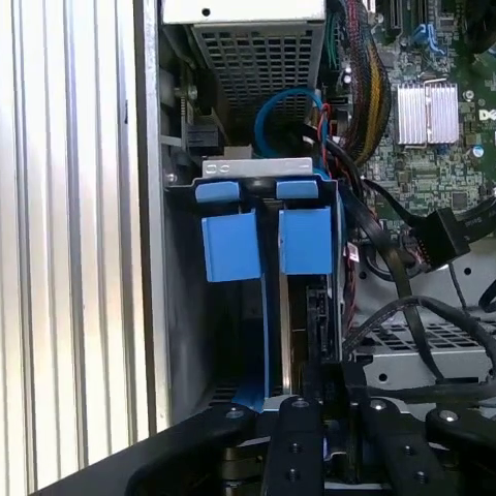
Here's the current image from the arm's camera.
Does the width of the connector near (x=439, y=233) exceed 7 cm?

no

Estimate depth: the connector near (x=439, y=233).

approximately 27.2 cm

